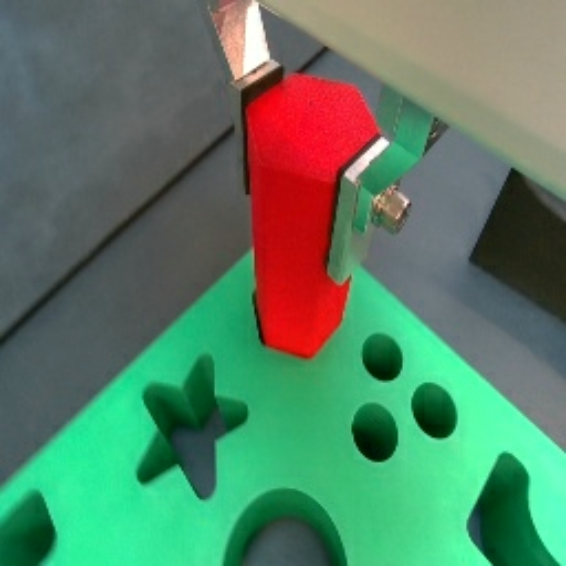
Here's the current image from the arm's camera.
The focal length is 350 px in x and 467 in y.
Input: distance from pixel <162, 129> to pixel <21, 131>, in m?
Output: 0.107 m.
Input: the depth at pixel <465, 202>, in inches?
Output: 12.0 in.
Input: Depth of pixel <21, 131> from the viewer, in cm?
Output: 25.6 cm.
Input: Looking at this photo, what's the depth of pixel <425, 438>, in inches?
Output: 6.4 in.
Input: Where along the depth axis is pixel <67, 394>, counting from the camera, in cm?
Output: 23.3 cm.
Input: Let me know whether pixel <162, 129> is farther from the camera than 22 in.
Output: No.
